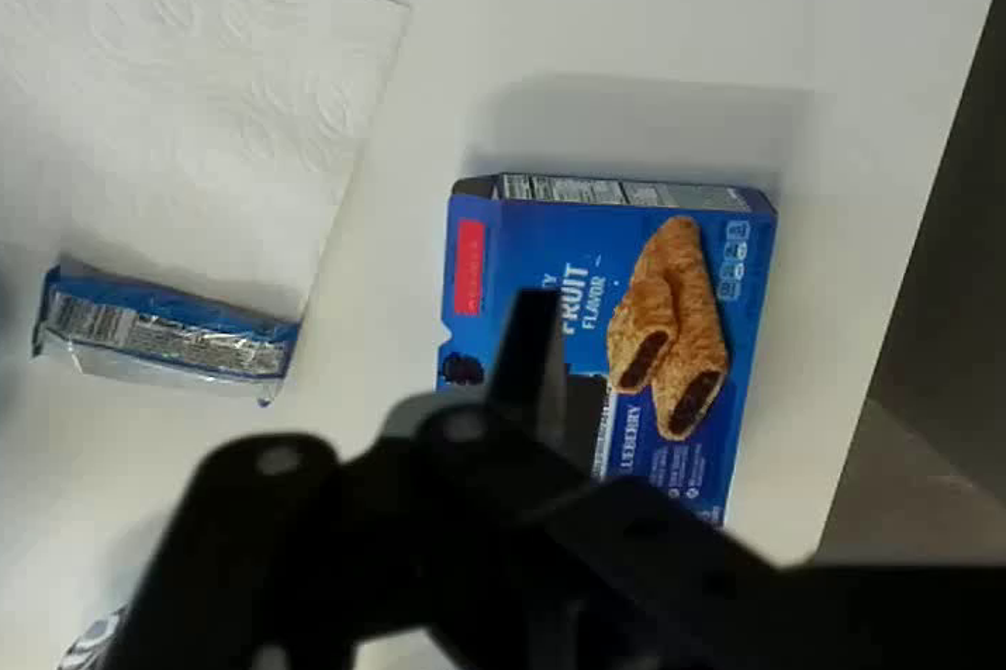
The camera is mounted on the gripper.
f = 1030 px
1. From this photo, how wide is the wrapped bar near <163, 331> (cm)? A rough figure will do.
5 cm
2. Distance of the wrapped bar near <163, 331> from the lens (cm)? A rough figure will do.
52 cm
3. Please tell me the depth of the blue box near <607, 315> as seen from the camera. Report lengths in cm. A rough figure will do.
54 cm
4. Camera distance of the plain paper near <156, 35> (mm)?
483 mm
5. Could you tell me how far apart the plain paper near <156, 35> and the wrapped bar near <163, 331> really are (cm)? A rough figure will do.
15 cm
